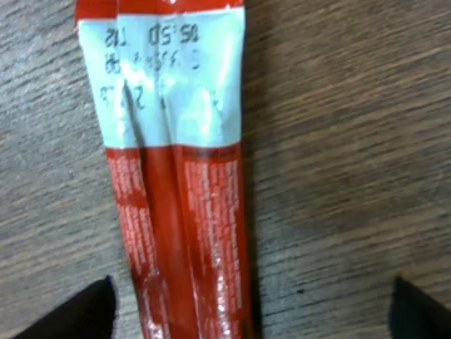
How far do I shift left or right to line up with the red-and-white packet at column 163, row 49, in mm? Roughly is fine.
16 millimetres to the left
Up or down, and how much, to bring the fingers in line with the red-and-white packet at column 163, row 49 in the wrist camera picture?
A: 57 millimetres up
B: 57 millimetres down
A
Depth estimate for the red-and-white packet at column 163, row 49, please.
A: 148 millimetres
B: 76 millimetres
B
